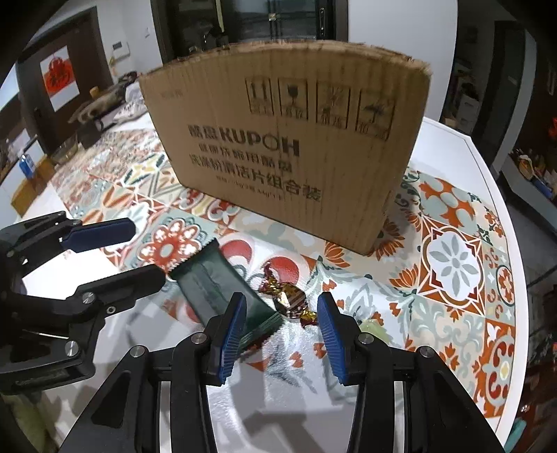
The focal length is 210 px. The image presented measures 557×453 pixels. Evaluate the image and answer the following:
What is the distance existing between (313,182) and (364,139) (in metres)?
0.049

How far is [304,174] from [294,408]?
158 millimetres

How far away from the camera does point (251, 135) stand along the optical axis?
0.422 feet

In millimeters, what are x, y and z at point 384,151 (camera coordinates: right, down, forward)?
(52, -45, 93)

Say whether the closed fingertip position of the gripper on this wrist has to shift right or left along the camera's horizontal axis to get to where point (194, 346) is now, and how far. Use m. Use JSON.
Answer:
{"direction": "left", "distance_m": 0.035}

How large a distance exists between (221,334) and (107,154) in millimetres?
578

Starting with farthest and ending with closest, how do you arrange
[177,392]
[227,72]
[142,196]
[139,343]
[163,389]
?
[142,196] > [139,343] > [163,389] > [227,72] > [177,392]

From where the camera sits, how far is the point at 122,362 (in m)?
0.055

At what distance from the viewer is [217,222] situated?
20.8 centimetres

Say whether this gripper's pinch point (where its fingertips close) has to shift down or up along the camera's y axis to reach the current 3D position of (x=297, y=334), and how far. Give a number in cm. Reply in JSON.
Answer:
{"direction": "down", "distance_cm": 3.0}

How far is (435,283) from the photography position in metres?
0.153

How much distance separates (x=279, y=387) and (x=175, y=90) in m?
0.228

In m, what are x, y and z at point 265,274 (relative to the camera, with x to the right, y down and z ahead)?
(-0.014, 0.028, 0.172)

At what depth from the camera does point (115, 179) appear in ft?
0.961

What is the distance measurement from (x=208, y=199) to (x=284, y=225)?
9.7 centimetres

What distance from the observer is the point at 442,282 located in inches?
6.00

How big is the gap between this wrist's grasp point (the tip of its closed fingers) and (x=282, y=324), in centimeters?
3.1

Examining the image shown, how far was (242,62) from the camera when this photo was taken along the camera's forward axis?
3.38 inches

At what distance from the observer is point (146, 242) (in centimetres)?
20.0

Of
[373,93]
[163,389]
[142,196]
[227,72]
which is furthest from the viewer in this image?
[142,196]

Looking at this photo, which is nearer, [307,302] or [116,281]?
[116,281]

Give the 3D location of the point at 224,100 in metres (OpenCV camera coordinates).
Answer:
(-0.037, -0.090, 0.113)

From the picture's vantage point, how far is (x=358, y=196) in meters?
0.126

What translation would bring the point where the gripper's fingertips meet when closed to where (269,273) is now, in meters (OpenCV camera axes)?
(-0.011, -0.009, 0.044)

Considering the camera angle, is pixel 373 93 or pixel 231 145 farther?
pixel 231 145

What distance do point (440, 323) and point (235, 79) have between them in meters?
0.229
